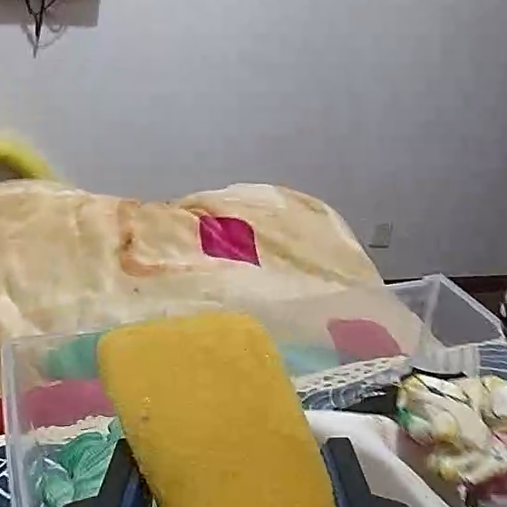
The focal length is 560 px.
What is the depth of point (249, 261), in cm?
76.0
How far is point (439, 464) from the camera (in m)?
0.20
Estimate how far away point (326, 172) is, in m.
1.76
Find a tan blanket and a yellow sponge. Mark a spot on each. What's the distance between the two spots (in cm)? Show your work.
Tan blanket: pixel (17, 258), depth: about 65.7 cm
Yellow sponge: pixel (219, 434), depth: about 10.4 cm
Difference in the image plane: about 28.7 cm
Depth difference = 65.7 - 10.4 = 55.3 cm
Distance = sqrt(difference in the image plane^2 + depth difference^2) = sqrt(28.7^2 + 55.3^2) = 62.3 cm
